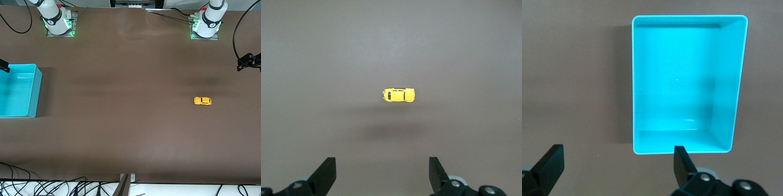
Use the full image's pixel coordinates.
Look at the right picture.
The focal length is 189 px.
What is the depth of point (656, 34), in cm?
48.3
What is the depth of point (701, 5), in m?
0.468
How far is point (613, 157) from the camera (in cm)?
55.8
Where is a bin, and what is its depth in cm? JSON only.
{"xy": [638, 86], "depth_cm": 51.2}
